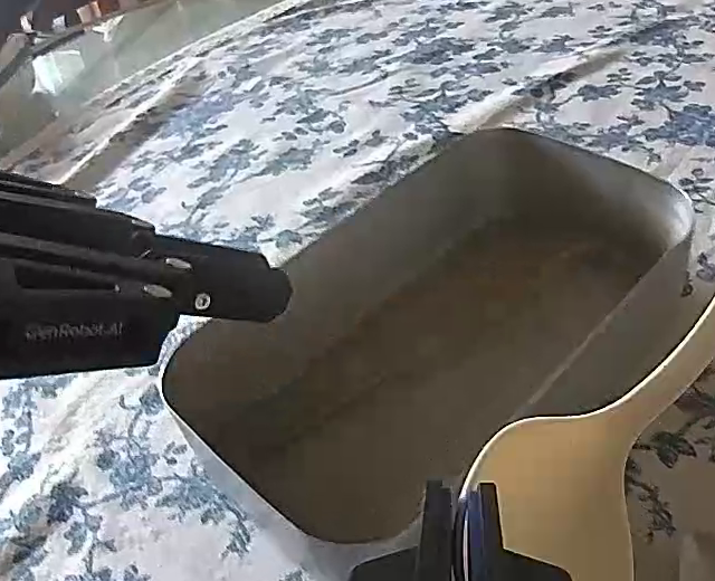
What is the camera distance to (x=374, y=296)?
32.3 cm

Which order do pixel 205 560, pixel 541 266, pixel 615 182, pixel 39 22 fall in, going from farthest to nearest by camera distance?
pixel 39 22 > pixel 541 266 > pixel 615 182 > pixel 205 560

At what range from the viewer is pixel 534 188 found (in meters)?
0.333

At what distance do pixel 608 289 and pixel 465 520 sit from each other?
21.8cm

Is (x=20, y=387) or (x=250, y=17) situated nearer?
(x=20, y=387)

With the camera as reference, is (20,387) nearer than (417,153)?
Yes

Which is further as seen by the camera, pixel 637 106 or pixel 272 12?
pixel 272 12

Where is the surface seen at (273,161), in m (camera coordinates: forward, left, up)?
(0.452, 0.057, 0.086)

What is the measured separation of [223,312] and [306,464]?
0.298 ft

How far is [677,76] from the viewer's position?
457 millimetres

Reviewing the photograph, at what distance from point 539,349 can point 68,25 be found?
1646 mm

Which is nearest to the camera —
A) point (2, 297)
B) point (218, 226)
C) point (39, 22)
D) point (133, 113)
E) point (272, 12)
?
point (2, 297)

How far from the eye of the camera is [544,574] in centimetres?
9.4

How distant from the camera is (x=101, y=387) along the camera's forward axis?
32.7 centimetres

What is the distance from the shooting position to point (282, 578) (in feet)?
0.766

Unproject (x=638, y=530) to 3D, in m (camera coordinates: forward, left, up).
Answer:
(0.217, -0.098, -0.084)

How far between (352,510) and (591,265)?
16.4cm

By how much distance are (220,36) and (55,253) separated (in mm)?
591

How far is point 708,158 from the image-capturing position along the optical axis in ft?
1.223

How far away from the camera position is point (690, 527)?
0.213 metres

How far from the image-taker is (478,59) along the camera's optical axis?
0.521 m

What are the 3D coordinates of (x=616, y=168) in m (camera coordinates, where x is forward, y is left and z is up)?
(0.291, -0.115, 0.057)

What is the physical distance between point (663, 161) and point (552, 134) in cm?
7.3
